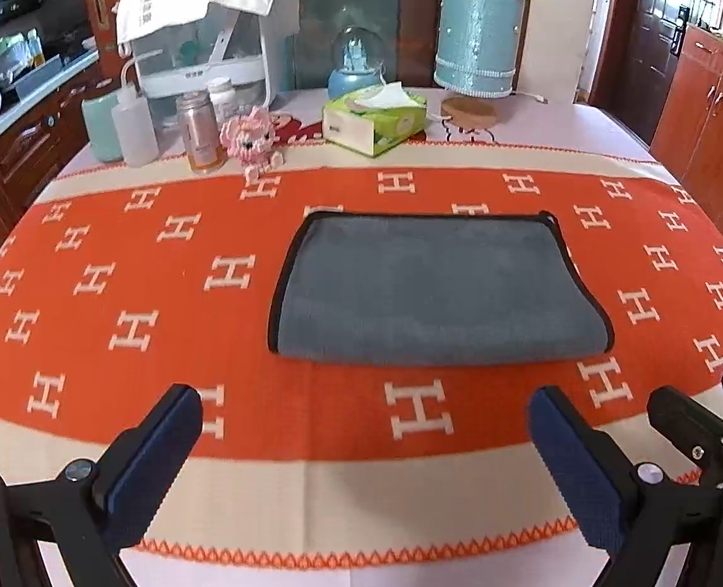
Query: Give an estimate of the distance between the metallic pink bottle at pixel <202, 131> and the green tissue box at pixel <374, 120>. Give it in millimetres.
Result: Approximately 235 millimeters
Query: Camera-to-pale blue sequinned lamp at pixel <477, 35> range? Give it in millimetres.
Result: Approximately 474 millimeters
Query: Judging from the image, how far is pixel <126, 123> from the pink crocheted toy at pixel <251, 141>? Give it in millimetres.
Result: Approximately 231 millimeters
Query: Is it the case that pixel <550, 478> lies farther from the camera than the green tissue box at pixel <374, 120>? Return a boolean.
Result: False
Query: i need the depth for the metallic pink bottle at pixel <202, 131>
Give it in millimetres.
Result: Approximately 463 millimeters
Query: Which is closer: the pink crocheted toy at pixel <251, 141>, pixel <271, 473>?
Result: Pixel <271, 473>
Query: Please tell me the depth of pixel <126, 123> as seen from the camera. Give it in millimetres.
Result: Approximately 479 millimeters
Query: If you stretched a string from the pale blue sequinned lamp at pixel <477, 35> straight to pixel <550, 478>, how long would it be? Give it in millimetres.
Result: Approximately 578 millimeters
